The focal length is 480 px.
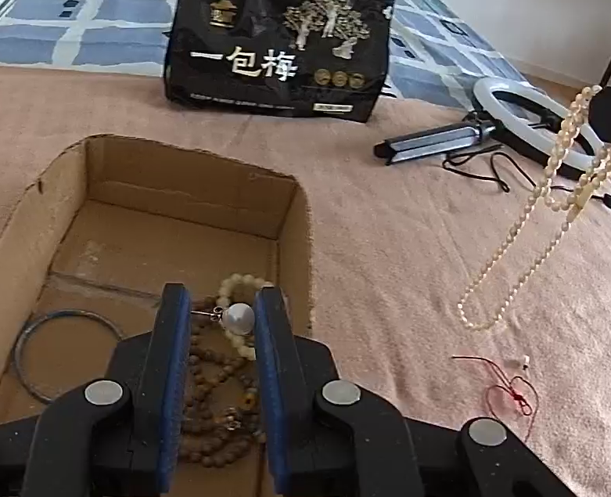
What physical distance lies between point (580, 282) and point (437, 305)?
7.71 inches

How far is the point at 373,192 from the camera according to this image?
458 millimetres

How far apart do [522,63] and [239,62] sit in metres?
1.88

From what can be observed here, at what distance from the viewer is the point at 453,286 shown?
39.6 centimetres

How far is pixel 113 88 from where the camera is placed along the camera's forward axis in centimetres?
45.1

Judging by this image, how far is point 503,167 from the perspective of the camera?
565 mm

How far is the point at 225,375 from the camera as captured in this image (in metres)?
0.27

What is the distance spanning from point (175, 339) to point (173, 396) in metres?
0.02

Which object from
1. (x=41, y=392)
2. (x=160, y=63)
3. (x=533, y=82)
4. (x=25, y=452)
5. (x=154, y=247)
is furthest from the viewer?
(x=533, y=82)

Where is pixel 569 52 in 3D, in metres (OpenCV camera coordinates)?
(1.279, -0.834, 1.880)

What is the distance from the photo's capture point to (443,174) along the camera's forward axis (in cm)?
51.2

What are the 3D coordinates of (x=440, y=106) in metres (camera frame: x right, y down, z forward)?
(0.203, -0.199, 0.665)

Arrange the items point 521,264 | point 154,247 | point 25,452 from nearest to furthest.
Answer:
point 25,452
point 154,247
point 521,264

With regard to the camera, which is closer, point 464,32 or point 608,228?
point 608,228

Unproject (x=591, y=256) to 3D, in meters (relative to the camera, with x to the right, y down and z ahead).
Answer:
(0.331, 0.021, 0.487)

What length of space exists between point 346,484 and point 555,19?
7.346ft

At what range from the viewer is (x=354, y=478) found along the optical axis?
0.07 metres

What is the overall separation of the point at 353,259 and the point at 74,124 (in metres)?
0.28

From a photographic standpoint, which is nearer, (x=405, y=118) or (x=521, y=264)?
(x=521, y=264)

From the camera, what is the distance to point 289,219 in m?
0.35

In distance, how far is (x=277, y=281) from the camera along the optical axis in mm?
340

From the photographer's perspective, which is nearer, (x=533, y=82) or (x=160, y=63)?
(x=160, y=63)

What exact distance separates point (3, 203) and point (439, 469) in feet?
1.17
